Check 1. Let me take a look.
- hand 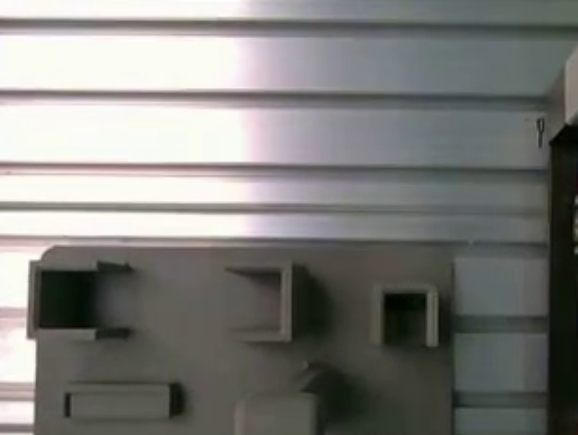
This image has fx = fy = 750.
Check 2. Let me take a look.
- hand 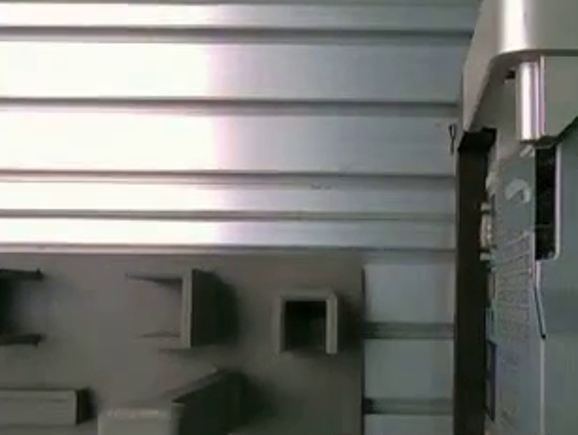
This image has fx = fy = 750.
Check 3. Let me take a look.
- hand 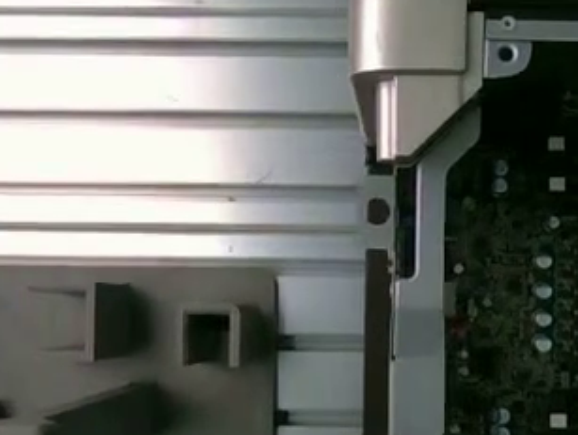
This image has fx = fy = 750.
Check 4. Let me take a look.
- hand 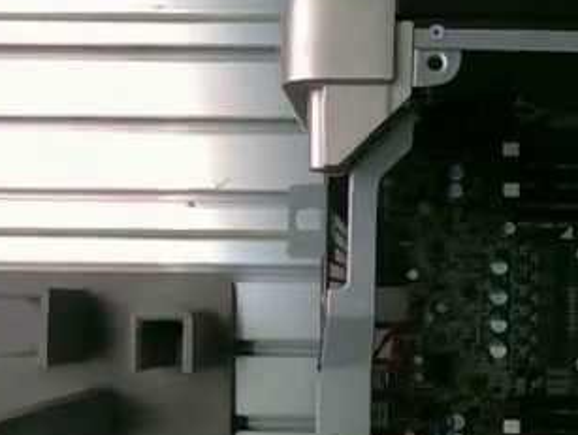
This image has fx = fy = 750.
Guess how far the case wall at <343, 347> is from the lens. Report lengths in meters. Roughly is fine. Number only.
0.23

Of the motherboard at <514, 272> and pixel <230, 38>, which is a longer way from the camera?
pixel <230, 38>

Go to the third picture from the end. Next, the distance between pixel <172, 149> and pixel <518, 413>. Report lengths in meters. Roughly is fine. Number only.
0.24

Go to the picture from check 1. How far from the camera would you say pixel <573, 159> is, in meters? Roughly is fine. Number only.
0.37

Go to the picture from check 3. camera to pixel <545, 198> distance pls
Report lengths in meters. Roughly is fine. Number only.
0.36

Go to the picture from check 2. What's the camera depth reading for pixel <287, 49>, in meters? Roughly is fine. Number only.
0.42

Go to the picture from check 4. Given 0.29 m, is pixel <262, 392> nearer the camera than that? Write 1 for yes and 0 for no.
0

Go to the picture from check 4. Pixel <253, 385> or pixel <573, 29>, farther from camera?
pixel <253, 385>

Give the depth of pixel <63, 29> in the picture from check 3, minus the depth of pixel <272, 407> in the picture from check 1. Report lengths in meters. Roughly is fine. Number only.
0.18

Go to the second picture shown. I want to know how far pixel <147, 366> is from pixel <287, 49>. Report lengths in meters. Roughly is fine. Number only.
0.19

